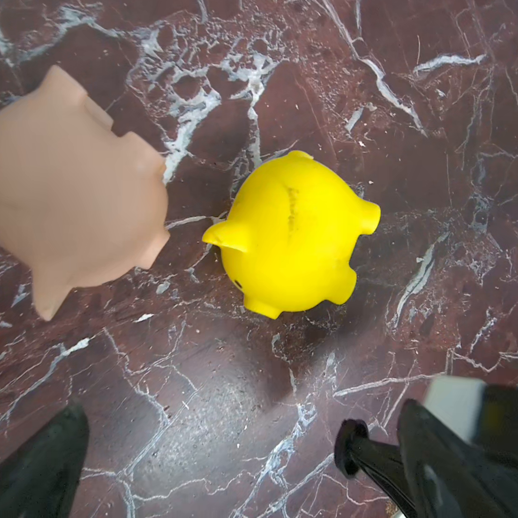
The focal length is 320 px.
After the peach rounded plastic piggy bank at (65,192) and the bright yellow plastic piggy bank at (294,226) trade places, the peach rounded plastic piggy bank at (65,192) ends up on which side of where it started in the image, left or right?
right
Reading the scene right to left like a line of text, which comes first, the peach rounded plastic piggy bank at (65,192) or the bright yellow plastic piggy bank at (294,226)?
the bright yellow plastic piggy bank
